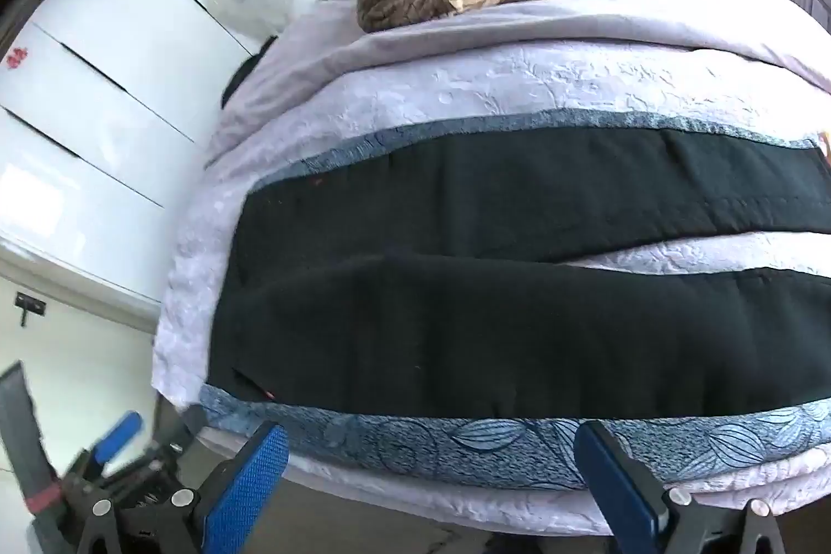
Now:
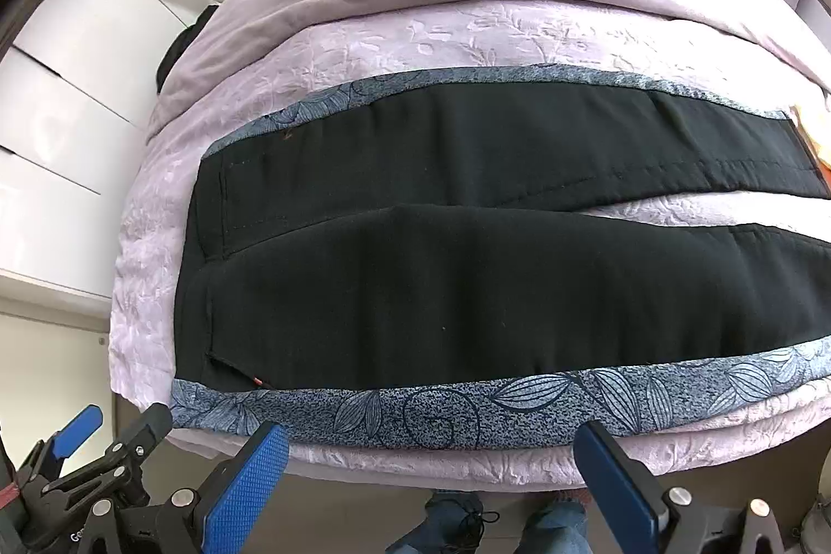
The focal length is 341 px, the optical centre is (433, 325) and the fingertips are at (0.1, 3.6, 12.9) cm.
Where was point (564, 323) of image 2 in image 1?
[526, 371]
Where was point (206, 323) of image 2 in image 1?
[235, 340]
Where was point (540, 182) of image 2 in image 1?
[529, 230]
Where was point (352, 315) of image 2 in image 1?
[345, 346]
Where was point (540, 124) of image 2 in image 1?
[537, 172]
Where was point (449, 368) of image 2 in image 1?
[419, 403]
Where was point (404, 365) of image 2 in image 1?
[381, 396]
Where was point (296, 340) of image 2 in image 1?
[300, 364]
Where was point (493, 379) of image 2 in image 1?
[454, 418]
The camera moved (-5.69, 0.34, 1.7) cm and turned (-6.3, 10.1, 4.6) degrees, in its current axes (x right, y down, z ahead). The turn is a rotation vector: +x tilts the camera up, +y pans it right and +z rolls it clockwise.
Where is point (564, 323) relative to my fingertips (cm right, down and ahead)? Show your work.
Match in image 1: (526, 371)
Lens distortion: small
Corrected for the turn = (526, 371) rotated by (6.3, -10.1, -4.6) degrees = (465, 327)
Disparity in x = 465 − 564 = -99 px
Pixels from centre = 465 − 433 = 32 px
Depth = (focal length × move right − pixels from centre × move ahead) / disparity = (341 × (-5.69) − 32 × 1.7) / (-99) = (-1940.29 − 54.4) / (-99) = -1994.69 / (-99) = 20.1 cm
Right of the camera ≈ 8.2 cm
Down from the camera ≈ -0.1 cm
Offset = (right, down, depth) − fingertips = (8.2, -0.1, 20.1) − (0.1, 3.6, 12.9) = (8.1, -3.7, 7.2) cm
Would closing now pinch that exact spot? no
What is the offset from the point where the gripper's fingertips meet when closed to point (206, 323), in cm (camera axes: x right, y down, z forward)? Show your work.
Match in image 1: (235, 340)
Lens distortion: too large to triangulate
Depth ≈ 26.7 cm
Right of the camera ≈ -21.2 cm
Down from the camera ≈ -0.2 cm
Offset = (right, down, depth) − fingertips = (-21.2, -0.2, 26.7) − (0.1, 3.6, 12.9) = (-21.3, -3.8, 13.8) cm
Would closing now pinch that exact spot? no
